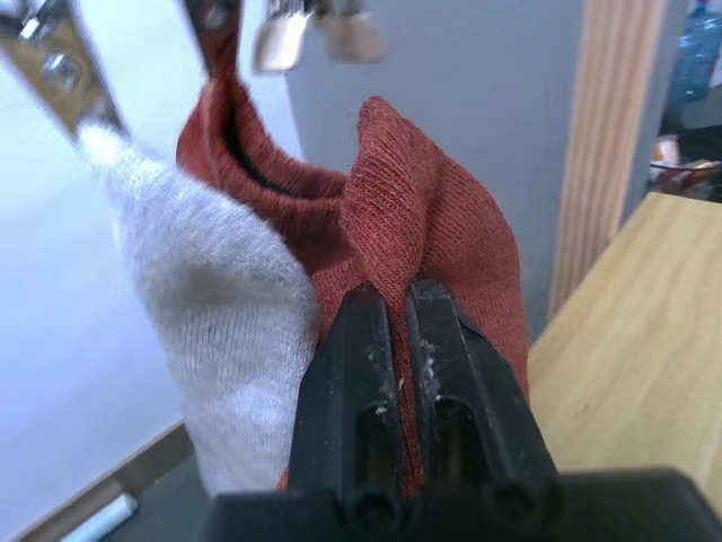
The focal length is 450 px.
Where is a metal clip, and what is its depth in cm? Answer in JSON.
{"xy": [43, 42], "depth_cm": 10.3}
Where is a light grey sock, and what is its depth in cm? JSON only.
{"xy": [229, 298], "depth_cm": 8.8}
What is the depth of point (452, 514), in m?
0.047
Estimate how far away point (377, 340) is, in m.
0.074
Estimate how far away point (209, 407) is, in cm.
10.1
